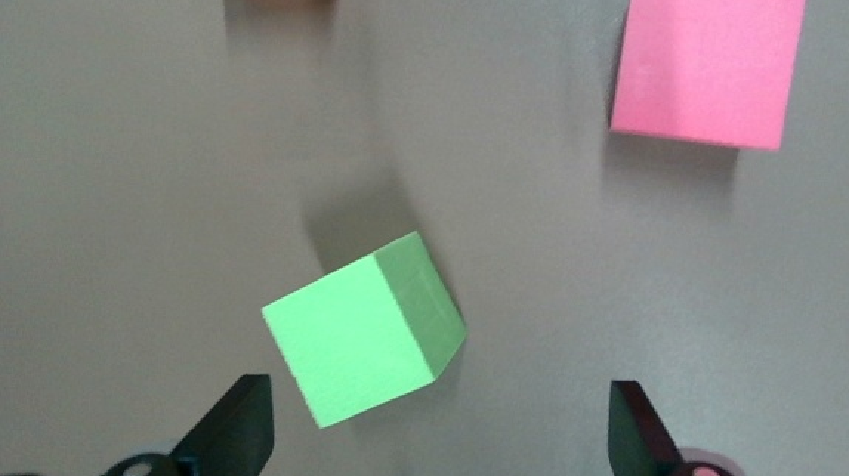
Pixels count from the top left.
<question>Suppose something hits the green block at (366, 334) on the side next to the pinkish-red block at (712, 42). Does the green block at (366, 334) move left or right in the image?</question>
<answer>Left</answer>
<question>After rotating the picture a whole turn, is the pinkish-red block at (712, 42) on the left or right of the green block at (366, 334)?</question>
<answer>Right</answer>
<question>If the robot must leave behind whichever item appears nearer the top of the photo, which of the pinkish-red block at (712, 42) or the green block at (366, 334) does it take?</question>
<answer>The green block</answer>
